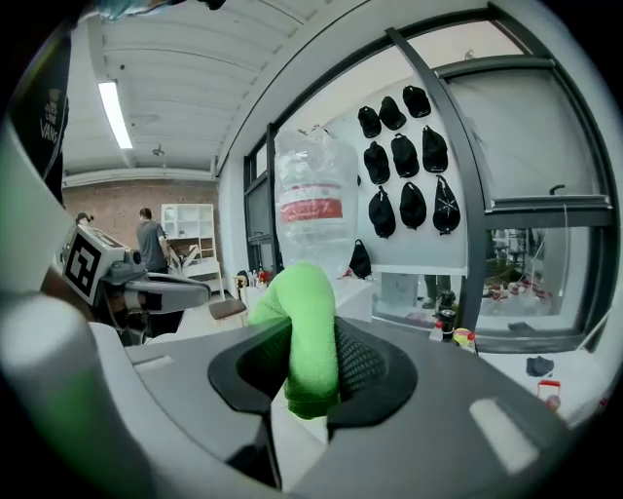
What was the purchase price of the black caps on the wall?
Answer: The price of the caps cannot be determined from the photo.
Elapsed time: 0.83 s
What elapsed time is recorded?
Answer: The recorded elapsed time is 0.83 s.
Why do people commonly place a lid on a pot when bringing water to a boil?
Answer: A lid retains heat, which helps the water boil sooner.
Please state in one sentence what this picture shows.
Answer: The picture shows a gripper holding a soft green item in a bright room, with a clear plastic package and a wall of black caps behind it.
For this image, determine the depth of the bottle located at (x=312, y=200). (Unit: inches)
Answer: about 15.2 inches
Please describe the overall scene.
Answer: A wide-angle view shows a dark gripper grasping a fuzzy green item inside a white-walled indoor space. Black caps hang in rows on the wall beside dark-framed windows, and a clear plastic package with a red label stands ahead. On the left, a person in a dark top stands near white shelving and a brick wall.
